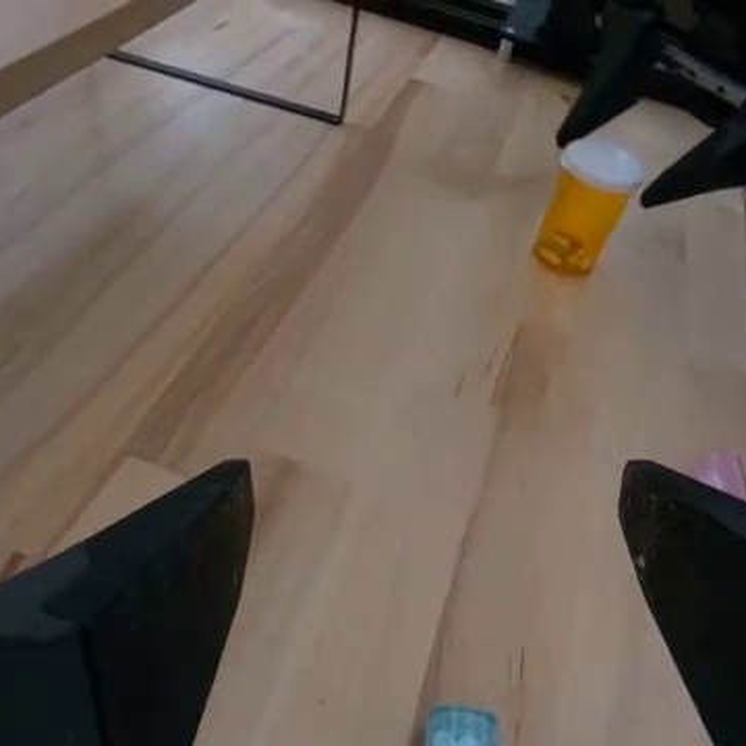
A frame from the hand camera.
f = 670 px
Does the big yellow bottle measure less than 2.8 cm from side to side?
[A] No
[B] Yes
A
From the image, estimate how long the big yellow bottle really is.
[A] 14.6 cm
[B] 4.0 cm
[C] 7.7 cm
C
I'd like the distance from the camera to the big yellow bottle.
[A] 9.4 cm
[B] 18.5 cm
[C] 71.9 cm
[D] 36.4 cm
D
